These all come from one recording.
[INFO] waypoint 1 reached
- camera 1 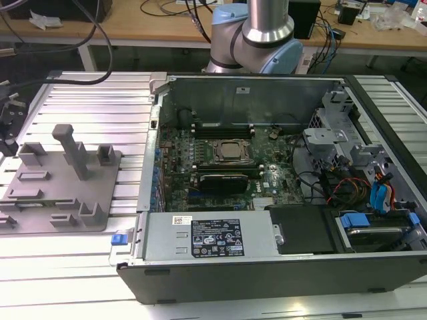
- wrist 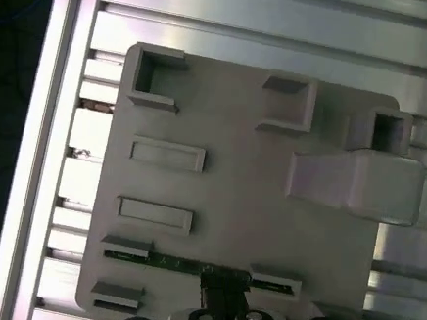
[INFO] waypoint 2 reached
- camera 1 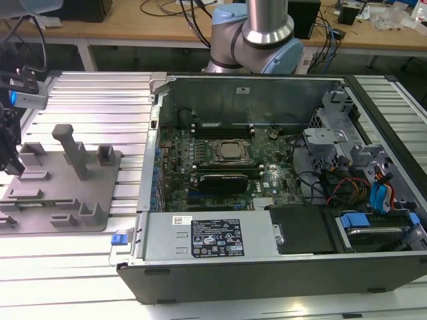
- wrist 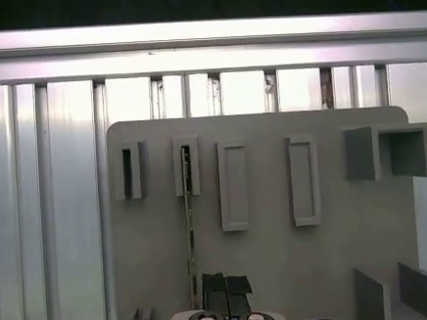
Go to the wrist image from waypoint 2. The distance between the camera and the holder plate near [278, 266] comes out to twenty-seven centimetres.
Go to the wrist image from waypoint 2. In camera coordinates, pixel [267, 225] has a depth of twenty-six centimetres.
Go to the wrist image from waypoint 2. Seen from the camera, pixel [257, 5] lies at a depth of one hundred ten centimetres.
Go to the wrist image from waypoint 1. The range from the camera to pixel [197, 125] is thirty centimetres.
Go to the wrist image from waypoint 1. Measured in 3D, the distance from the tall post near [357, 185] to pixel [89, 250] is twenty-one centimetres.
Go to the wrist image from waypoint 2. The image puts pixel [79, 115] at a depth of twenty-six centimetres.
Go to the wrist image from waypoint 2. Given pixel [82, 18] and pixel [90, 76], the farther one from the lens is pixel [82, 18].
